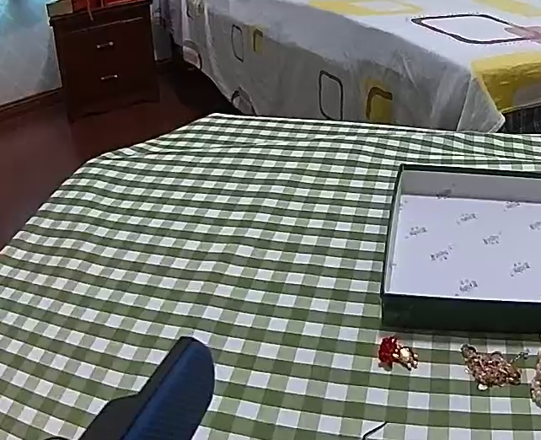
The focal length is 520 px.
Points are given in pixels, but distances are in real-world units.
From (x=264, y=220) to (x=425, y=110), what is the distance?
1.429 ft

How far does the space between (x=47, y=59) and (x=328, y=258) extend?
2.392 meters

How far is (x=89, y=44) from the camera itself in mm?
2079

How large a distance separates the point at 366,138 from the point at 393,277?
285mm

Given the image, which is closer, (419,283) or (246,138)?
(419,283)

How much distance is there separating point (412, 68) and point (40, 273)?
2.187 feet

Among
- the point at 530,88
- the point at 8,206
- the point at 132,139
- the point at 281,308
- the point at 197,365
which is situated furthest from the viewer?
the point at 132,139

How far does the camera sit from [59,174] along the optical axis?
182.0 cm

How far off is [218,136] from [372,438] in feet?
1.823

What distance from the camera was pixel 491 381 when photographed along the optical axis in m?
0.334

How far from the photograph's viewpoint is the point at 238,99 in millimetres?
1657

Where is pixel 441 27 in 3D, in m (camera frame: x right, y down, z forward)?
(0.326, -0.385, 0.934)

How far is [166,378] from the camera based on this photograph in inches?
4.05

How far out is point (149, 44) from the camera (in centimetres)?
219.5

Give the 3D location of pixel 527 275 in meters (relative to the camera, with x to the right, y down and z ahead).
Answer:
(0.228, 0.052, 0.421)

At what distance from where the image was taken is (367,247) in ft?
1.604

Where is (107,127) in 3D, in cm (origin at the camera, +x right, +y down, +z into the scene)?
(-71.8, -37.6, 212.8)

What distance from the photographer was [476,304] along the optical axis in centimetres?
35.9

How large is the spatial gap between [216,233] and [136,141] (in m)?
1.560

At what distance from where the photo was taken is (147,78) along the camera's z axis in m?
2.271

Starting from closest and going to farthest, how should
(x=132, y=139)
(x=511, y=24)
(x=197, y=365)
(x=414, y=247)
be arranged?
(x=197, y=365), (x=414, y=247), (x=511, y=24), (x=132, y=139)

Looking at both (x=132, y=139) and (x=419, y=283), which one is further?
(x=132, y=139)

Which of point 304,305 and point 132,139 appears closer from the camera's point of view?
point 304,305
